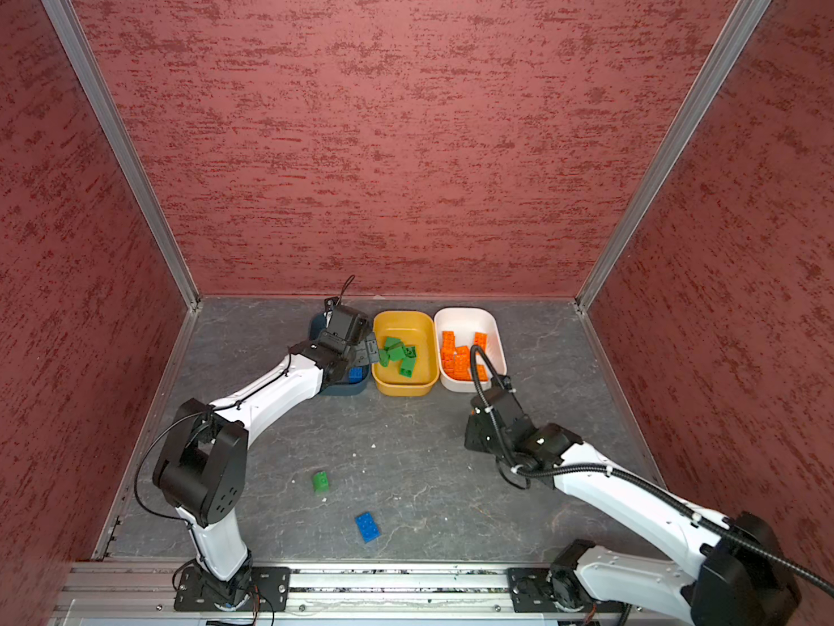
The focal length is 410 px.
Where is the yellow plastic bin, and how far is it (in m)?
(416, 329), 1.139 m
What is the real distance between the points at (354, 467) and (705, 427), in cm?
72.4
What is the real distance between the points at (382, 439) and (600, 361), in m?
0.662
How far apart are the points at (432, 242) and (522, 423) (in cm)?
60.6
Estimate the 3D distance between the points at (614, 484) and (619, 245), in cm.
81.4
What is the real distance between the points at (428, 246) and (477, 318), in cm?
23.7
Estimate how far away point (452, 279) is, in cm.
121.5
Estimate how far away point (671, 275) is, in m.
0.914
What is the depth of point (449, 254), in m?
1.142
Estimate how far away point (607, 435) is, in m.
0.966
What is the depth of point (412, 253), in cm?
113.1
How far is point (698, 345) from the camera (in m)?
0.845
